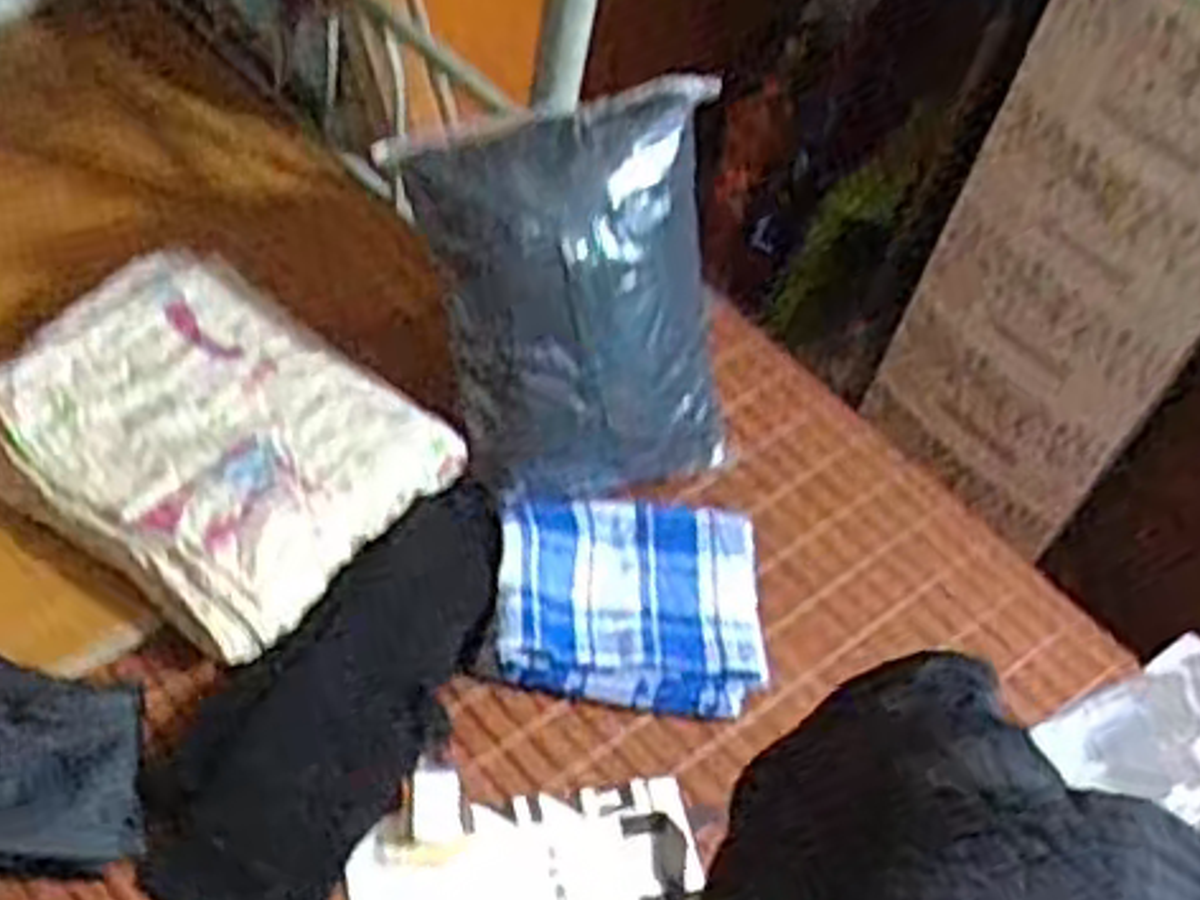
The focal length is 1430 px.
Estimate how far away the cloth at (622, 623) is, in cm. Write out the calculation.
Opposite edges: (475, 665), (768, 665)
Physical size: about 29.7 cm
Size in pixels = 768 - 475 = 293 px
Depth = focal length * physical size / size in pixels = 1430 * 29.7 / 293 = 145.0 cm
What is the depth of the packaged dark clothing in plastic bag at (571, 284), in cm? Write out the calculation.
Opposite edges: (548, 109), (548, 499)
Physical size: about 39.3 cm
Size in pixels = 499 - 109 = 390 px
Depth = focal length * physical size / size in pixels = 1430 * 39.3 / 390 = 144.1 cm
